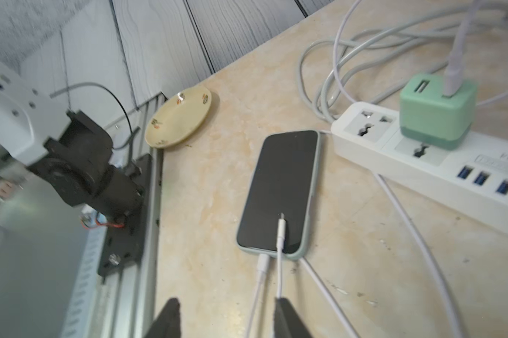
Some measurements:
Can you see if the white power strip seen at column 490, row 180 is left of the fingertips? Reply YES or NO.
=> NO
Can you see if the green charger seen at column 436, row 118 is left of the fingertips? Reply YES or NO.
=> NO
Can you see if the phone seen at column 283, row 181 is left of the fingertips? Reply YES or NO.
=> NO
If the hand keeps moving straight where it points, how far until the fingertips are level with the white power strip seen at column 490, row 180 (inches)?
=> 3.2 inches
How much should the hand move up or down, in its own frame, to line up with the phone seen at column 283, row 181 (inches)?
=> 2.1 inches down
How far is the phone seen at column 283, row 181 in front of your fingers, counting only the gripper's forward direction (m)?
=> 0.167 meters
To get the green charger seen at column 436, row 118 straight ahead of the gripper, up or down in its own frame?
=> up
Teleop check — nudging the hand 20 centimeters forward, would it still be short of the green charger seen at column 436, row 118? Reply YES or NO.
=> NO
